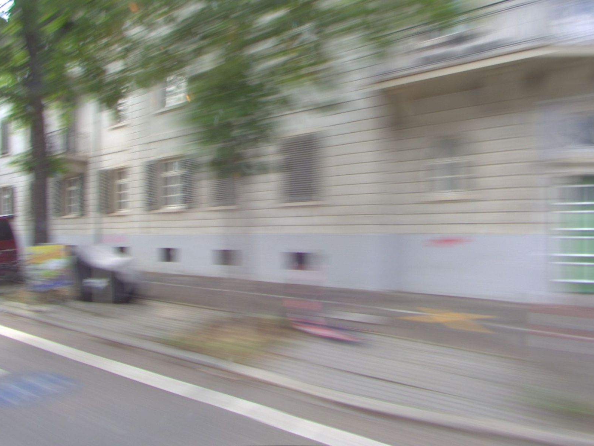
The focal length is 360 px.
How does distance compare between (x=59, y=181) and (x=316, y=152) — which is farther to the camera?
(x=59, y=181)

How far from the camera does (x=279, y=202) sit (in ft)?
32.6

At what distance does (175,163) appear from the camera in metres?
12.4

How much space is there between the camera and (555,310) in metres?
6.82

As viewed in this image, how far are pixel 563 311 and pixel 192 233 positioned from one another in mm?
9595

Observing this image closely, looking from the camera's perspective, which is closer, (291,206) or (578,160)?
(578,160)

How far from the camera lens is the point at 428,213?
830cm

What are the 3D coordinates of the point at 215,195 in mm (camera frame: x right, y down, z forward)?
(-2540, -832, 11301)

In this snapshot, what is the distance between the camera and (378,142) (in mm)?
8592

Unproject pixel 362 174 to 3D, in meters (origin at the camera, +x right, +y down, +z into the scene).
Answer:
(1.55, -1.11, 8.78)

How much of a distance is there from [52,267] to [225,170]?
4.81 meters

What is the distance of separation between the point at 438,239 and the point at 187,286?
6.28m

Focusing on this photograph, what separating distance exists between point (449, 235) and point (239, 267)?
4.91m

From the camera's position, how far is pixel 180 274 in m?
11.5

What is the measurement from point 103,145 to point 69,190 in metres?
3.37

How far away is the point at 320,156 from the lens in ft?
30.6

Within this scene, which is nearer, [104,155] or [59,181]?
[104,155]

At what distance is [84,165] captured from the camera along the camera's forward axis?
15.2 m

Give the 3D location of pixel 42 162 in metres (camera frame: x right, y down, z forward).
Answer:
(-6.07, -1.37, 8.50)

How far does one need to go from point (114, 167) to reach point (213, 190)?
5635 mm

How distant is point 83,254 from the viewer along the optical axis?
762 cm

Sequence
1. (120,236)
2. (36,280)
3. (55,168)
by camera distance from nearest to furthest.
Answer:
(36,280) → (55,168) → (120,236)

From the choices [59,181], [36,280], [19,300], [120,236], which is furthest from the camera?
[59,181]
